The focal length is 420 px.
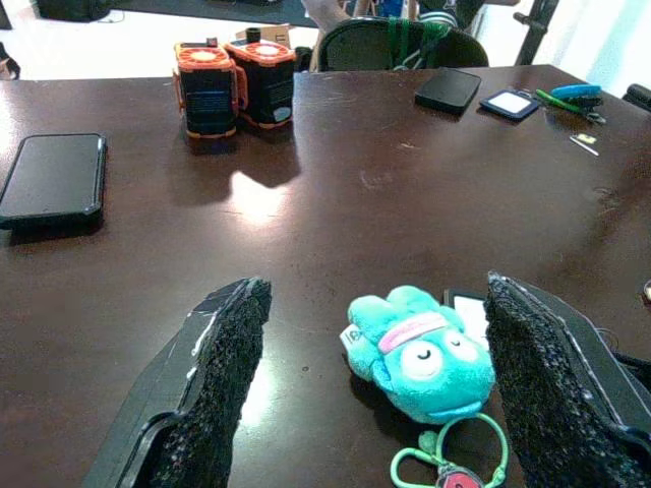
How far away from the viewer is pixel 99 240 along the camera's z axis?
0.337 metres

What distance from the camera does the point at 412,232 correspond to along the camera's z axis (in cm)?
38.8

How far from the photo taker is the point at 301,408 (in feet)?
0.795

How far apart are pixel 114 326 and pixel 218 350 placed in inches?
9.20

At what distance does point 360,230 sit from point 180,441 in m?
0.324

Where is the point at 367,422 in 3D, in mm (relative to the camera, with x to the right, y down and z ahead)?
(19, 108, 239)

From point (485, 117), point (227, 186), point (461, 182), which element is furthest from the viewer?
point (485, 117)

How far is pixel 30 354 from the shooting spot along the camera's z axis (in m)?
0.252

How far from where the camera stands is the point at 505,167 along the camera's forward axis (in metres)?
0.506

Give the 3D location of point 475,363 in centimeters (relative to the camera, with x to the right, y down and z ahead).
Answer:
(7.8, 7.0, 22.8)

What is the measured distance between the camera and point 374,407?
24.7cm

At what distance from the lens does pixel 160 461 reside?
6.3 centimetres

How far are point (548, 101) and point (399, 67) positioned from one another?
0.412 metres

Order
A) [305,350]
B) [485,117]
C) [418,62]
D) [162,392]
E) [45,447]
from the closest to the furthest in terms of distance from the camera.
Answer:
[162,392], [45,447], [305,350], [485,117], [418,62]

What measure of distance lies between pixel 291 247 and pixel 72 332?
16.9 cm

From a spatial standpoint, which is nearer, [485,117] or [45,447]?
[45,447]

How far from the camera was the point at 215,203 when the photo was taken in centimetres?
39.1

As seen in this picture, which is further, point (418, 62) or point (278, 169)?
point (418, 62)

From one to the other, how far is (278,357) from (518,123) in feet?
1.730

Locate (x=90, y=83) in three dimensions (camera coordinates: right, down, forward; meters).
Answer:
(-0.340, -0.213, 0.572)

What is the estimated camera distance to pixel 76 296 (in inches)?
11.43

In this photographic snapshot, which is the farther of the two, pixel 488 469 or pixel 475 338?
pixel 475 338

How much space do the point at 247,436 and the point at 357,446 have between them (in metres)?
0.061
